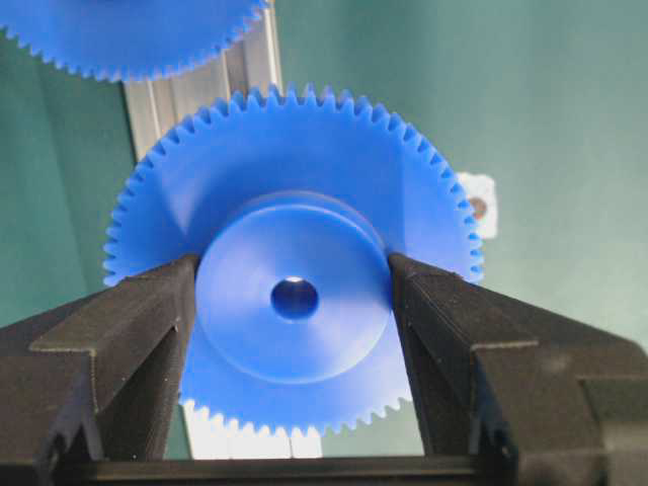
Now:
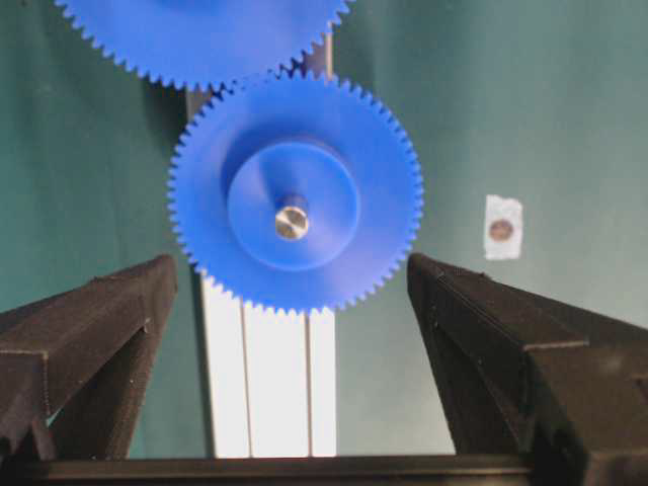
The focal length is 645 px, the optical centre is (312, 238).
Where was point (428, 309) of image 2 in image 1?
on the gripper
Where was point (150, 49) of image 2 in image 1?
[78, 44]
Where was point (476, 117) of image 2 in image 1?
[437, 92]
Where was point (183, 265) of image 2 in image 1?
hidden
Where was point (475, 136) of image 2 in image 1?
[438, 111]
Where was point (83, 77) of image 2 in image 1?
[25, 80]
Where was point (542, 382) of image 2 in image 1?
on the gripper
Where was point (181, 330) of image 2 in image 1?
hidden
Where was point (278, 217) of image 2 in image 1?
moved
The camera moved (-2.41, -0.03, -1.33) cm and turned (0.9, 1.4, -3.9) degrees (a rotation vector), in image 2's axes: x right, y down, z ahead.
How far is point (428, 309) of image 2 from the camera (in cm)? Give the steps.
Same point in image 1: it moves with the camera, so can't triangulate
Depth by eye ~ 14.7 cm
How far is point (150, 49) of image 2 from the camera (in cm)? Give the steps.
Same point in image 1: (78, 44)
Lens distortion: small
With the camera's turn undone = (78, 44) rotated by (-0.9, -1.4, 3.9) degrees = (75, 37)
Parallax in x = 75 - 150 = -75 px
Pixels from centre = 75 - 312 = -237 px
Depth = (focal length * move right - pixels from centre * move ahead) / parallax = (645 * (-2.41) - (-237) * (-1.33)) / (-75) = (-1554.45 - 315.21) / (-75) = -1869.66 / (-75) = 24.9 cm
